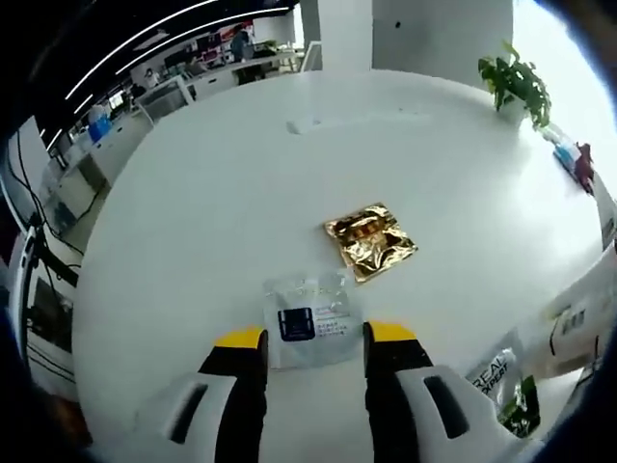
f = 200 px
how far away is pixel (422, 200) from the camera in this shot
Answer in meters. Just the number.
0.193
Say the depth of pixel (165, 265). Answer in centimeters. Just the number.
17.0
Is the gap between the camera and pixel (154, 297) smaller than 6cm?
No
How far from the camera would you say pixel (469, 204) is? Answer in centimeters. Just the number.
18.4
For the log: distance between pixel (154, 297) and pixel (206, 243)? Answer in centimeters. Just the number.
8.1
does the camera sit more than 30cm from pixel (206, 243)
No
